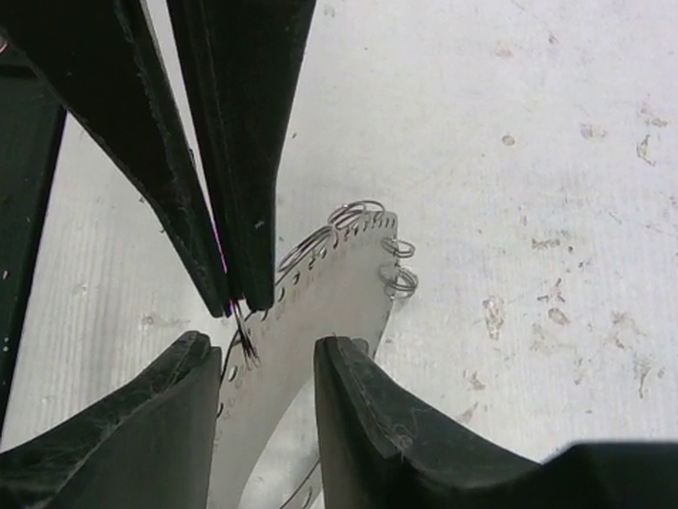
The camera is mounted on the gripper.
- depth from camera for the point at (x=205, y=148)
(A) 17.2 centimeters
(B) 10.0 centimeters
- (B) 10.0 centimeters
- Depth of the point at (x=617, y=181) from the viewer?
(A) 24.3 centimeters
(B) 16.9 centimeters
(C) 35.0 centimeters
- (C) 35.0 centimeters
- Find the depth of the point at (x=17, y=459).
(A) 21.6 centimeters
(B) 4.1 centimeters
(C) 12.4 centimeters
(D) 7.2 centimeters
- (D) 7.2 centimeters
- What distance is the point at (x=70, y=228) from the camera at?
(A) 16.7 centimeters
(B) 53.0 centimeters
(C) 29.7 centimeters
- (C) 29.7 centimeters
